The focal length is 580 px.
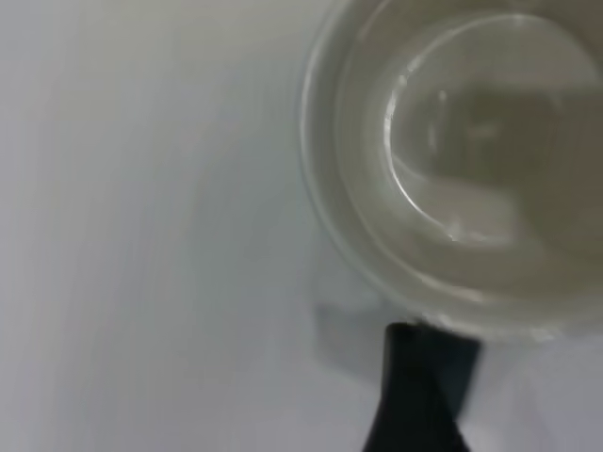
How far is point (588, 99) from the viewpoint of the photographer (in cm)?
16.9

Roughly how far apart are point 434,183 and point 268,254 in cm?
7.1

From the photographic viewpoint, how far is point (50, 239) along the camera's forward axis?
250 millimetres

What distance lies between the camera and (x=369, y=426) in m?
0.089

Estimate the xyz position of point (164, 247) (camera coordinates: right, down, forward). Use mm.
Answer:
(-58, 6, 234)

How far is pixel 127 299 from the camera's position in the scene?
0.242 m

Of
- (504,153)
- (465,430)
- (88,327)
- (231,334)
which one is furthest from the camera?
(88,327)

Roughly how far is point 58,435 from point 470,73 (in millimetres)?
229

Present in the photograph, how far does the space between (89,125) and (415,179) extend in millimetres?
137

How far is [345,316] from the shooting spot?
0.215 meters

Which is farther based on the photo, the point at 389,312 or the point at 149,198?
the point at 149,198

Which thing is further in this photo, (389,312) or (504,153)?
(389,312)

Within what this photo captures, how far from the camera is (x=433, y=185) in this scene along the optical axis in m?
0.183

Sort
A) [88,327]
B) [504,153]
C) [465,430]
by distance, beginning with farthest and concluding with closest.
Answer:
[88,327] > [465,430] > [504,153]

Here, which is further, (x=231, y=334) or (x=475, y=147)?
(x=231, y=334)

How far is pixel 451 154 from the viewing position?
0.181m

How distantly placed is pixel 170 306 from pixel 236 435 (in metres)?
0.059

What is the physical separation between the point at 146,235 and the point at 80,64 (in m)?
0.074

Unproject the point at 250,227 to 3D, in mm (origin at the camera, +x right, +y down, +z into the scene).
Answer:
(-22, -2, 221)

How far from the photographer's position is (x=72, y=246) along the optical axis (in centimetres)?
24.7

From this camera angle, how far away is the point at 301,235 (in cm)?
21.6

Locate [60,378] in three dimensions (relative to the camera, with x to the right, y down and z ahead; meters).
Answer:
(-0.109, 0.064, 0.257)

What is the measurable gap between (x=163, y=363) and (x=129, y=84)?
11.4cm
